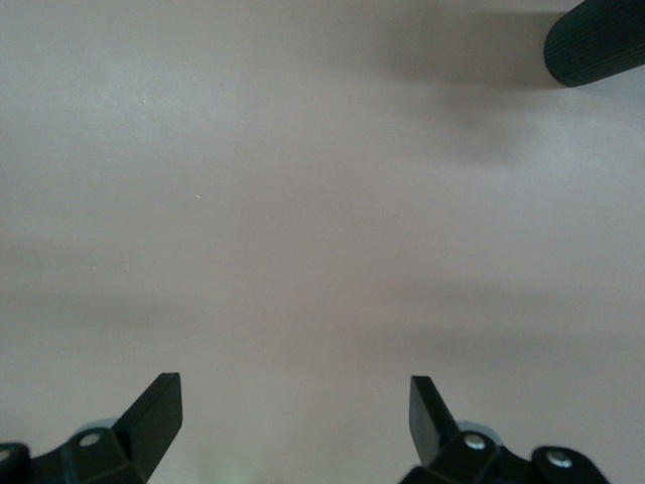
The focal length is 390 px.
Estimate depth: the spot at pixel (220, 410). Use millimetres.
608

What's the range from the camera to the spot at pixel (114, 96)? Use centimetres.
52.3

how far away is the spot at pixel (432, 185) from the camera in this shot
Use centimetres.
54.8

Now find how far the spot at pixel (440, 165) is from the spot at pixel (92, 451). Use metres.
0.520

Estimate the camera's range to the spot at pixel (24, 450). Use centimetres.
11.4

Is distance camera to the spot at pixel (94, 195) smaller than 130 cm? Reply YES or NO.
YES

